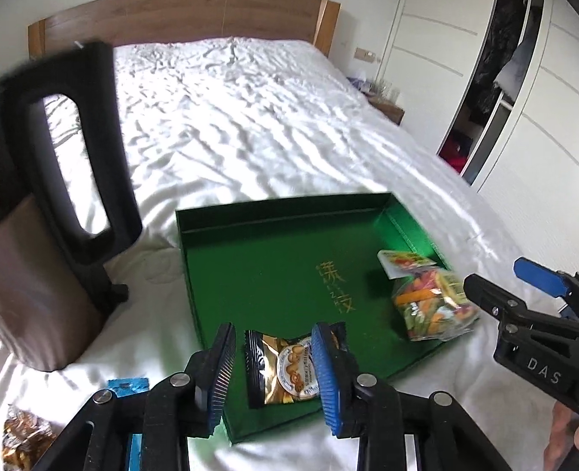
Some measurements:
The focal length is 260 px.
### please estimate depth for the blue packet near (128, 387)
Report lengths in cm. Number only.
15.2

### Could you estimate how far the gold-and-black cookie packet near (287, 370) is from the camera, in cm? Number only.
17.9

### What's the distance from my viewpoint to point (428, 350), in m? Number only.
0.232

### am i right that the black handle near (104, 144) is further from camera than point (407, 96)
No.

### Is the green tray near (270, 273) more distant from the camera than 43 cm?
No.

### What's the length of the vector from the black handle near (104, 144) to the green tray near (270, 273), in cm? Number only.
19.1

